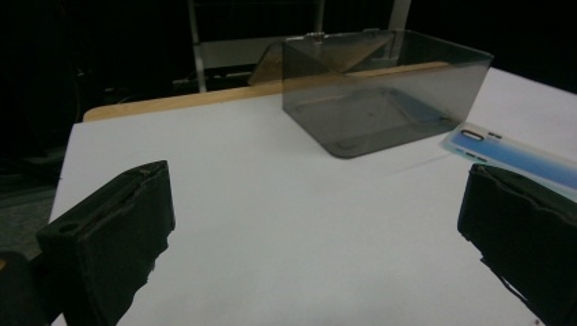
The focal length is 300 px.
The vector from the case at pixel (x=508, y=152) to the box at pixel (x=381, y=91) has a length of 8 inches.
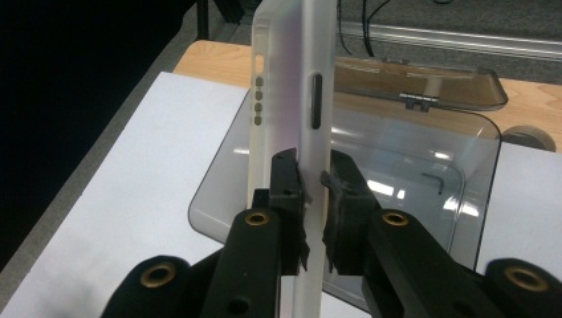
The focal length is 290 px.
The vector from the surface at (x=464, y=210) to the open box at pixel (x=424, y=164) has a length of 2 inches.
